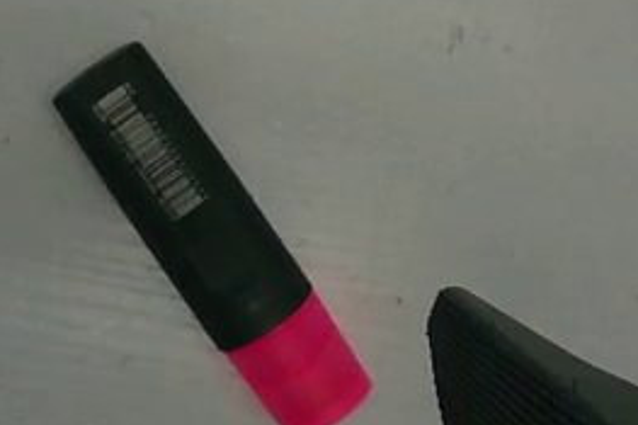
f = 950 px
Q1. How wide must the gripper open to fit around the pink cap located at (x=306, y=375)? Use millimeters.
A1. 25

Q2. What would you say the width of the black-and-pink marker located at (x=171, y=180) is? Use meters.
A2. 0.025

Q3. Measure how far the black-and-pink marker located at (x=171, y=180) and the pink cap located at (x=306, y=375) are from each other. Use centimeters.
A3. 5.9

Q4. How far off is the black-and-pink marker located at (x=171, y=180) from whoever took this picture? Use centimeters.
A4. 21.3

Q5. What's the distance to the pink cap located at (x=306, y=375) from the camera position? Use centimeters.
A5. 22.8

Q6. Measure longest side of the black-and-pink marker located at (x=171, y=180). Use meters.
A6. 0.105

